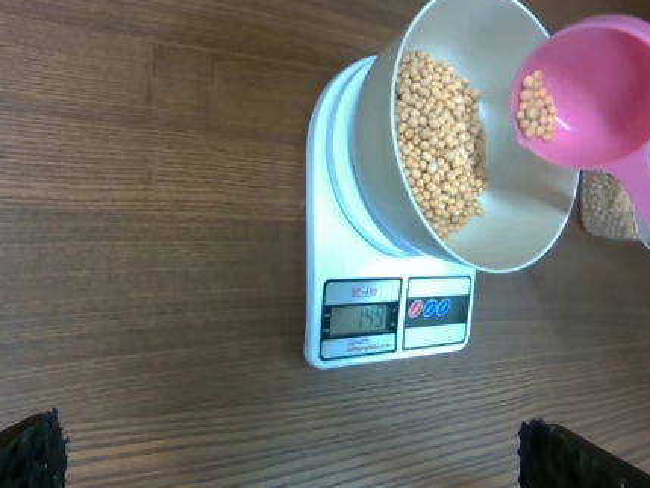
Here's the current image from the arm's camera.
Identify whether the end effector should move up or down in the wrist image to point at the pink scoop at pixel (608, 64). Up
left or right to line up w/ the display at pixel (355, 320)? Right
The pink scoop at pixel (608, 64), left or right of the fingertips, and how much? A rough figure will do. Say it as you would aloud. Fifteen centimetres right
